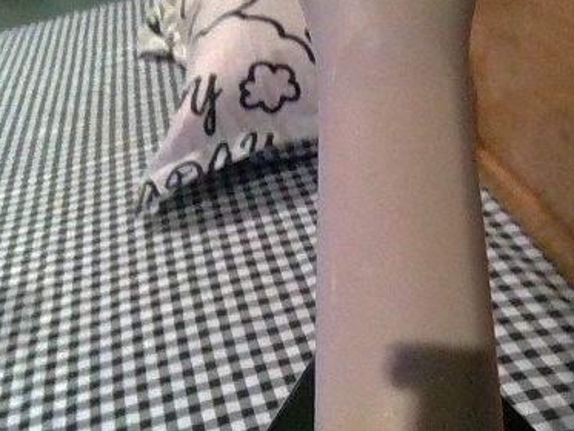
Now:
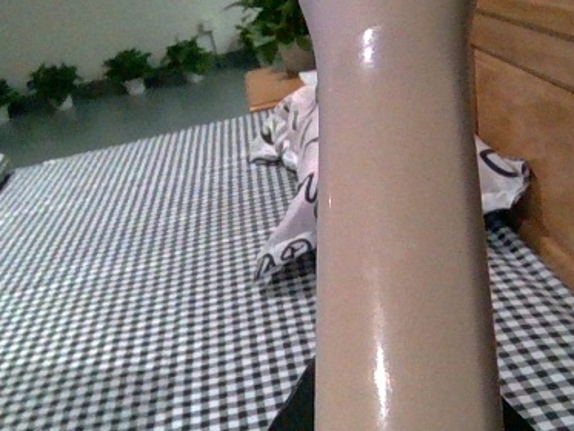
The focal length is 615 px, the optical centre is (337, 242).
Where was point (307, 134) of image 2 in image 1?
[194, 25]
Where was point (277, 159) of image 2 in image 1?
[168, 54]
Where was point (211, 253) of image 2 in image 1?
[87, 176]
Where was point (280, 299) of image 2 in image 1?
[169, 235]
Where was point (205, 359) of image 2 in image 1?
[75, 318]
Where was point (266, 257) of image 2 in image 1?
[148, 185]
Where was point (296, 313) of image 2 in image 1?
[186, 249]
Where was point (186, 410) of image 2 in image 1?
[50, 389]
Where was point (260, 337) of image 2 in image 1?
[144, 286]
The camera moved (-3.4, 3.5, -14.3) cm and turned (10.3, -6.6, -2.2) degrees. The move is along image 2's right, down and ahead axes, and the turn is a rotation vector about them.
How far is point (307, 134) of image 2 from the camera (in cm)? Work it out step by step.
Same point in image 1: (194, 25)
Lens distortion: small
Corrected for the turn = (194, 25) rotated by (-10.3, 6.6, 2.2) degrees = (278, 142)
Parallax in x = 278 - 307 = -29 px
Pixels from centre = 278 - 337 = -59 px
Depth = (focal length * move right - pixels from centre * move ahead) / parallax = (615 * (-3.4) - (-59) * (-14.3)) / (-29) = (-2091 - 843.7) / (-29) = -2934.7 / (-29) = 101.2 cm
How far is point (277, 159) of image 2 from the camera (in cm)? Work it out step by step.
Same point in image 1: (168, 54)
Lens distortion: small
Corrected for the turn = (168, 54) rotated by (-10.3, 6.6, 2.2) degrees = (252, 168)
Parallax in x = 252 - 277 = -25 px
Pixels from centre = 252 - 337 = -85 px
Depth = (focal length * move right - pixels from centre * move ahead) / parallax = (615 * (-3.4) - (-85) * (-14.3)) / (-25) = (-2091 - 1215.5) / (-25) = -3306.5 / (-25) = 132.3 cm
